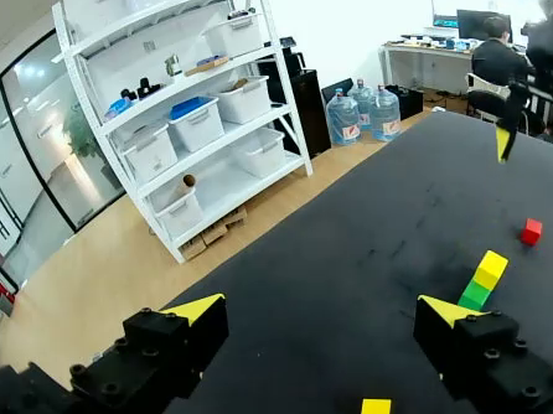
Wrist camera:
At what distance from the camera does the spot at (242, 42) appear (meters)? 1.242 meters
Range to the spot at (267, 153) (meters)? 1.687 meters
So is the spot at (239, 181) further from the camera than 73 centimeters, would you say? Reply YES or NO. YES
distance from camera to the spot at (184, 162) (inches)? 53.6 inches
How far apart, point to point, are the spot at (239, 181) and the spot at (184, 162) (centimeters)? 49.2 centimeters
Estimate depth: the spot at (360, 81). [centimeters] 197.1 centimeters
